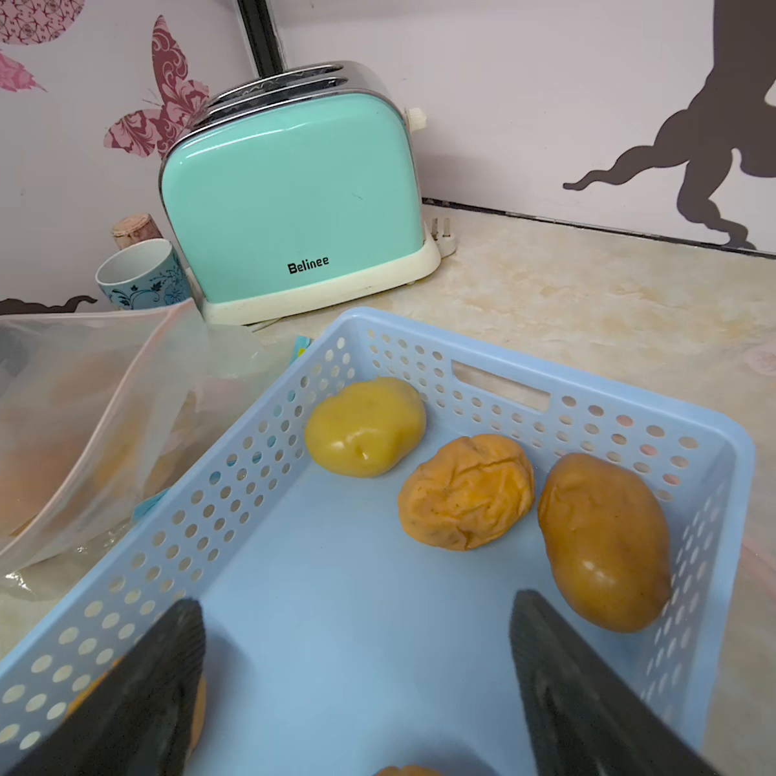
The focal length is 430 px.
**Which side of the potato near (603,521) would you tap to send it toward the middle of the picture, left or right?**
right

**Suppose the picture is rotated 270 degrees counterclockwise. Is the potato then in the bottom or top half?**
bottom

